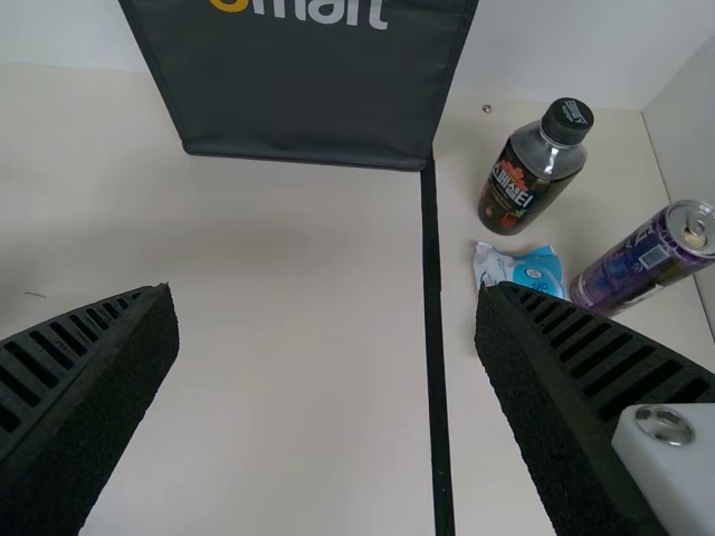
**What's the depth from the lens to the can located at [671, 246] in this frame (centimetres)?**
35.2 cm

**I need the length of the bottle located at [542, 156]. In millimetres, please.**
163 mm

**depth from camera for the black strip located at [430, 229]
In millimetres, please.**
505 mm

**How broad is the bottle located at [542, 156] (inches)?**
2.8 in

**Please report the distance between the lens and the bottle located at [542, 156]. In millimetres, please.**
401 mm

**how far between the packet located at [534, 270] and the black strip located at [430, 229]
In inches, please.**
5.0 in

